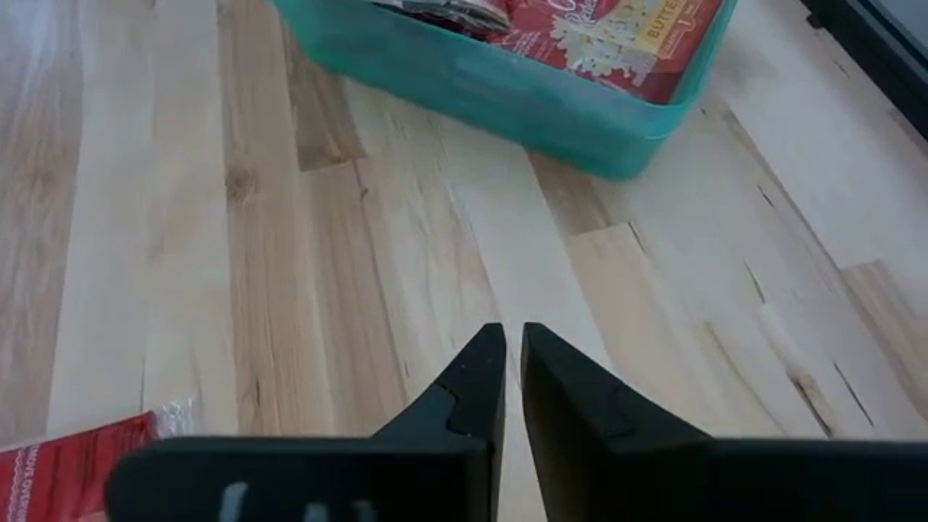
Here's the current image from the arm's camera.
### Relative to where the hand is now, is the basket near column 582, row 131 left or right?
right

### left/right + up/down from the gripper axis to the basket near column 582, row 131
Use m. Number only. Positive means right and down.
0.047, -0.035

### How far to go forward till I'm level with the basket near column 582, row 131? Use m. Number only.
0.159

